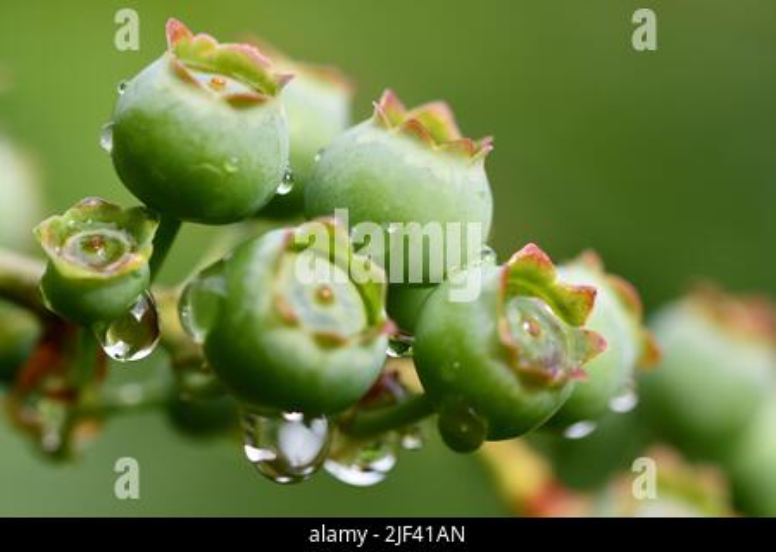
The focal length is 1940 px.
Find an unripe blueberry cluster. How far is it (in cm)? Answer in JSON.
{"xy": [331, 273], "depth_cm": 9.8}
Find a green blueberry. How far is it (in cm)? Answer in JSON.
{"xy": [202, 130], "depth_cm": 10.0}
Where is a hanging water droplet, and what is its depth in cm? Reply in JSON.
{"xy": [285, 445], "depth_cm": 10.4}
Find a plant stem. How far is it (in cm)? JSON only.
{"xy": [388, 418], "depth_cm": 11.0}
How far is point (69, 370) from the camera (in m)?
0.118
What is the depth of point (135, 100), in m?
0.101
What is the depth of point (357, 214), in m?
0.103
